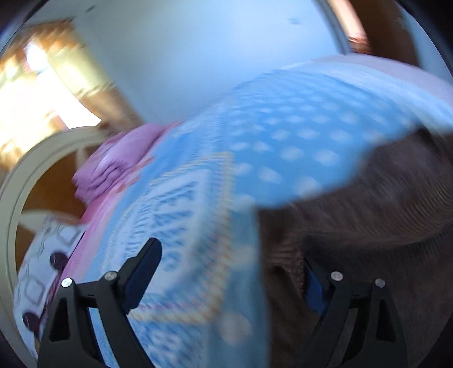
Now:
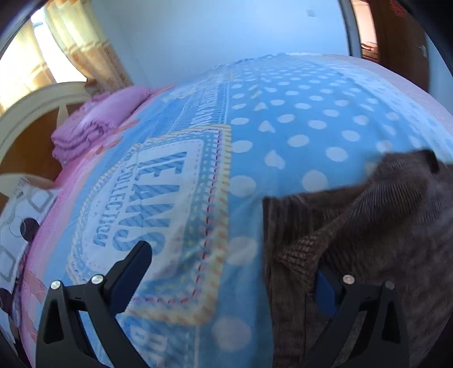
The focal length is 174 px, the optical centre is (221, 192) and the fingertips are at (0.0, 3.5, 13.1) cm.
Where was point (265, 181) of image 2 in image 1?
[263, 196]
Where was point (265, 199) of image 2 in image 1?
[261, 212]
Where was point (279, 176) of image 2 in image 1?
[275, 190]
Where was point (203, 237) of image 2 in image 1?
[212, 250]
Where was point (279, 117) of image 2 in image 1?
[273, 135]
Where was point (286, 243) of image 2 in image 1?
[276, 245]
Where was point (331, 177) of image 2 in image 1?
[324, 182]
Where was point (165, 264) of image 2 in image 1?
[181, 275]
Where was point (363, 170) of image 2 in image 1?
[354, 168]
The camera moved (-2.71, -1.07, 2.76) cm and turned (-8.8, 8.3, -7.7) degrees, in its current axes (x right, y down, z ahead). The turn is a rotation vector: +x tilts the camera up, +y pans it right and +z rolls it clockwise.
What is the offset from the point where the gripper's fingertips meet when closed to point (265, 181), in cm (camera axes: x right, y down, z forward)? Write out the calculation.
In image 1: (263, 196)
Lens distortion: small
With the camera's turn undone = (263, 196) rotated by (8.8, -8.3, 7.7) degrees = (238, 173)
Shift in x = 238 − 265 = -27 px
Pixels from centre = 238 − 221 = 17 px
Depth = (focal length × move right − pixels from centre × move ahead) ÷ shift = (174 × (-2.71) − 17 × 2.76) ÷ (-27) = (-471.54 − 46.92) ÷ (-27) = -518.46 ÷ (-27) = 19.2 cm
Right of the camera ≈ 5.0 cm
Down from the camera ≈ -1.3 cm
From the fingertips = (right, down, depth) − fingertips = (5.0, -1.3, 19.2) − (0.0, 3.5, 13.1) = (5.0, -4.8, 6.1) cm
Is that point where the fingertips would close? no
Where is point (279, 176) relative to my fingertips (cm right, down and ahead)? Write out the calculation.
In image 1: (275, 190)
Lens distortion: small
With the camera's turn undone = (275, 190) rotated by (8.8, -8.3, 7.7) degrees = (250, 169)
Shift in x = 250 − 279 = -29 px
Pixels from centre = 250 − 221 = 29 px
Depth = (focal length × move right − pixels from centre × move ahead) ÷ shift = (174 × (-2.71) − 29 × 2.76) ÷ (-29) = (-471.54 − 80.04) ÷ (-29) = -551.58 ÷ (-29) = 19.0 cm
Right of the camera ≈ 6.6 cm
Down from the camera ≈ -1.8 cm
From the fingertips = (right, down, depth) − fingertips = (6.6, -1.8, 19.0) − (0.0, 3.5, 13.1) = (6.6, -5.3, 5.9) cm
Is that point where the fingertips would close? no
